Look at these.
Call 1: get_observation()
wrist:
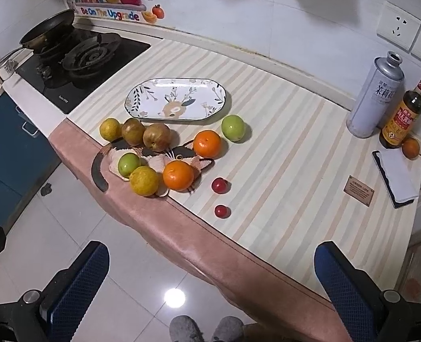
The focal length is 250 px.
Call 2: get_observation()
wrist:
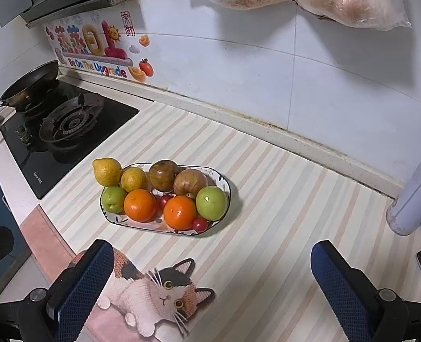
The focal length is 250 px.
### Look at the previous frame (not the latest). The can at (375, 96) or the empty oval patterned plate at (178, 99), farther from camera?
The empty oval patterned plate.

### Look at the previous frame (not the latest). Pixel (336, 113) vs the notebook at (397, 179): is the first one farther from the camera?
Yes.

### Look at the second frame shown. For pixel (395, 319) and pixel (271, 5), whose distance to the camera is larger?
Pixel (271, 5).

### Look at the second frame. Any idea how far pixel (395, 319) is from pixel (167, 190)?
18.2 inches.

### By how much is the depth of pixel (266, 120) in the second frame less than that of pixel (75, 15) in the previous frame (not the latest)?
19.6 inches.

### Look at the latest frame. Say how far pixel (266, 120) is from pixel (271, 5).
10.7 inches.

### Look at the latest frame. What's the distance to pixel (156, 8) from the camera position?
19.2 inches.

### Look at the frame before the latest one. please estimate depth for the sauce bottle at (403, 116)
17.6 inches.

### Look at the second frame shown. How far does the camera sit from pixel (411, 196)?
13.0 inches.

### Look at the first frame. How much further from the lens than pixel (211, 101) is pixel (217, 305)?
17.6 inches.

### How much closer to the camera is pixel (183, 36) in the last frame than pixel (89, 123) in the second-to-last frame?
5.6 inches.

